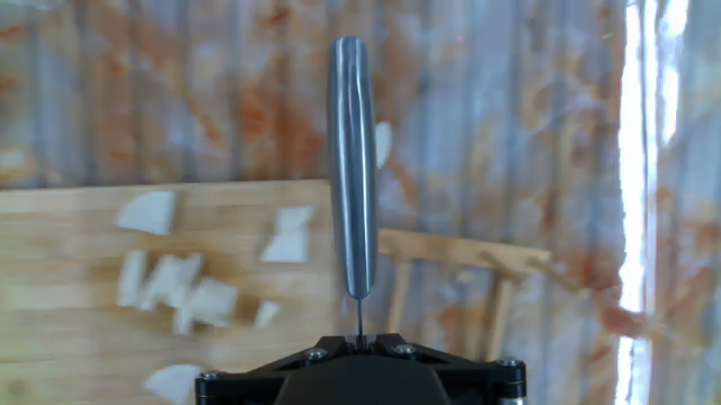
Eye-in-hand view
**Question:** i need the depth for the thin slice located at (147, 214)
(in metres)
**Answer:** About 0.413m

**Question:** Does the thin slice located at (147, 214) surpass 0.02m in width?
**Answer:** Yes

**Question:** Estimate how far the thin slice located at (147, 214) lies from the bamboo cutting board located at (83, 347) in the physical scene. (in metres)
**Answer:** About 0.128m

